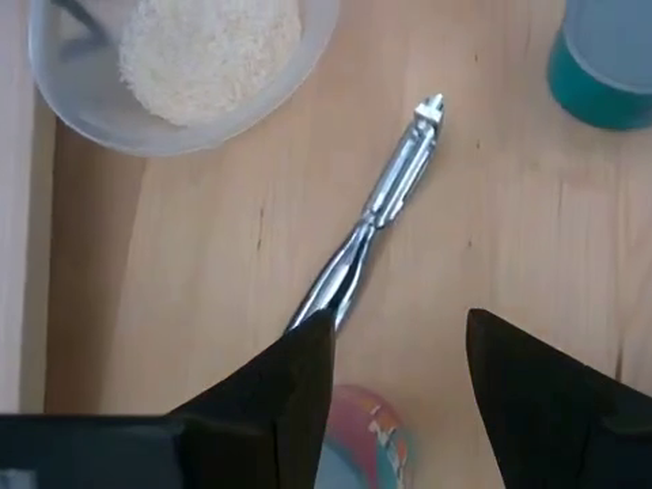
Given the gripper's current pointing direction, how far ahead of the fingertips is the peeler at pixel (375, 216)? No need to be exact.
10 cm.
